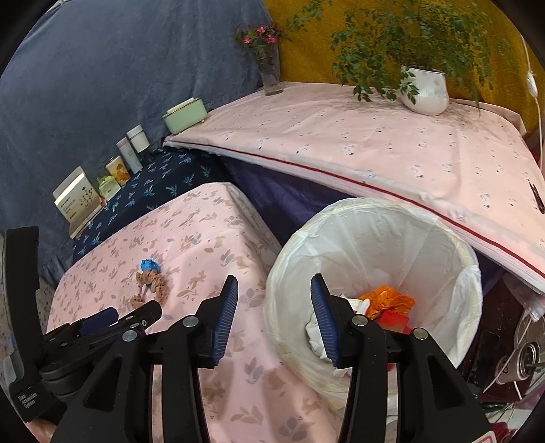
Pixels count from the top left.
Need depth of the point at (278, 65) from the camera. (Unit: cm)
88.2 centimetres

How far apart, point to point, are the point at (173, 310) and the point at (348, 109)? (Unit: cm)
63.0 centimetres

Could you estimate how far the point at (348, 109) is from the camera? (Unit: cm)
50.9 centimetres

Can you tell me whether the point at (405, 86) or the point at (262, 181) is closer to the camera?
the point at (405, 86)

